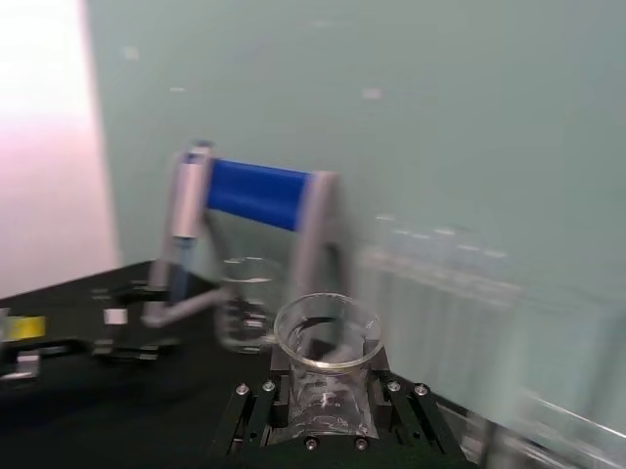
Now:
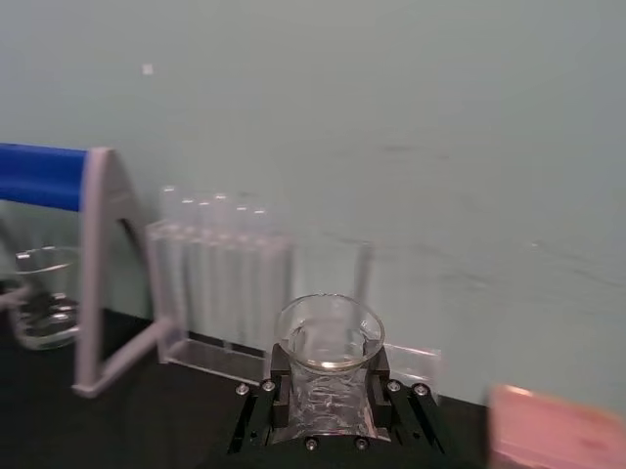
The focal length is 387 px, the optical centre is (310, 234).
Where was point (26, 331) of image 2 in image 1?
[225, 332]
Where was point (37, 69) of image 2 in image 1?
[264, 94]
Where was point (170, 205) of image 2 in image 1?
[383, 234]
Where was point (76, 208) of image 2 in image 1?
[291, 227]
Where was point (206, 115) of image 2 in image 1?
[430, 141]
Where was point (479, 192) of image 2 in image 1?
out of view
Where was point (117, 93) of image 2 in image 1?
[335, 115]
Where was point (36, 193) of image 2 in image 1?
[256, 209]
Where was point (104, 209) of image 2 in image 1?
[318, 232]
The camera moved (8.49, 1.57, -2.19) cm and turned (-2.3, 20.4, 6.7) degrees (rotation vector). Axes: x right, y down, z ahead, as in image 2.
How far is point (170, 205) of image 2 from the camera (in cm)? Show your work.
Same point in image 1: (383, 234)
Lens distortion: small
Corrected for the turn = (383, 234) rotated by (2.3, -20.4, -6.7) degrees = (243, 218)
Disparity in x = 243 − 170 = 73 px
Pixels from centre = 243 − 310 = -67 px
Depth = (focal length × move right − pixels from centre × move ahead) ÷ disparity = (387 × 8.49 − (-67) × (-2.19)) ÷ 73 = (3285.63 − 146.73) ÷ 73 = 3138.9 ÷ 73 = 43.0 cm
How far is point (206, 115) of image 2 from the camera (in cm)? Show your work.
Same point in image 1: (430, 141)
Lens distortion: small
Corrected for the turn = (430, 141) rotated by (2.3, -20.4, -6.7) degrees = (277, 123)
Disparity in x = 277 − 206 = 71 px
Pixels from centre = 277 − 310 = -33 px
Depth = (focal length × move right − pixels from centre × move ahead) ÷ disparity = (387 × 8.49 − (-33) × (-2.19)) ÷ 71 = (3285.63 − 72.27) ÷ 71 = 3213.36 ÷ 71 = 45.3 cm
